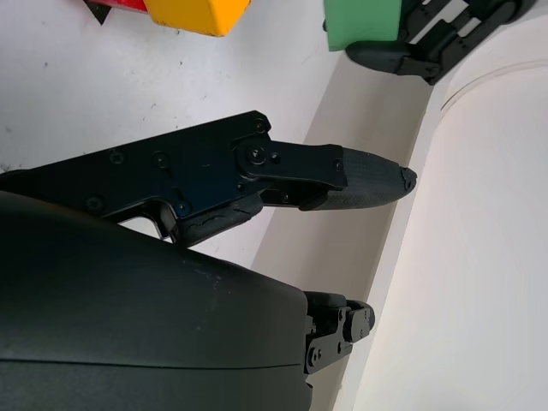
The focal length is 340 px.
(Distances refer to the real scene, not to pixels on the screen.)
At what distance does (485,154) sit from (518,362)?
1.401 feet

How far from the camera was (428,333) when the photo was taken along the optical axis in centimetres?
62.4

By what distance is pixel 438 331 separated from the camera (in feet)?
2.047

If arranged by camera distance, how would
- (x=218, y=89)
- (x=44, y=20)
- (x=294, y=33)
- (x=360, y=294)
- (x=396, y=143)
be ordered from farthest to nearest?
(x=396, y=143) > (x=360, y=294) > (x=294, y=33) > (x=218, y=89) > (x=44, y=20)

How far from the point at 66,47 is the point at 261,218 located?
43.7 centimetres

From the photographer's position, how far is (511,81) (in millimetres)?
818

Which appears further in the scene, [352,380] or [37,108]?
[352,380]

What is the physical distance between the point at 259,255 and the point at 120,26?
1.547ft

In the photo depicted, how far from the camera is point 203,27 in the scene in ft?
0.585

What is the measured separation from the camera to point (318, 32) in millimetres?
556

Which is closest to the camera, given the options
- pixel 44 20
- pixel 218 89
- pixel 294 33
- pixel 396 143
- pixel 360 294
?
pixel 44 20

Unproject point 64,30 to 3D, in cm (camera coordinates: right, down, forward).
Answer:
(-12.2, -9.9, 18.7)

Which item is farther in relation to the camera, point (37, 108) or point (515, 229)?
point (515, 229)

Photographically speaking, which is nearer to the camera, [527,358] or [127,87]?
[127,87]

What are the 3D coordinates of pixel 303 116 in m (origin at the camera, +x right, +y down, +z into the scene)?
(0.042, -0.169, 0.638)

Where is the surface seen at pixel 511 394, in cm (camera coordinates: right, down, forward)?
(40.6, 33.2, 58.8)

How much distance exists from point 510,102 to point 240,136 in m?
0.935

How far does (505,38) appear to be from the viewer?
2.489 feet

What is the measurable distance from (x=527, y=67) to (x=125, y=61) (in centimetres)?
96.6

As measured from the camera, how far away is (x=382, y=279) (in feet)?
1.816

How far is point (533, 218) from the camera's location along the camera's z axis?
0.699m

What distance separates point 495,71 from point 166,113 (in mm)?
855

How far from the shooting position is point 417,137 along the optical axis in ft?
2.070
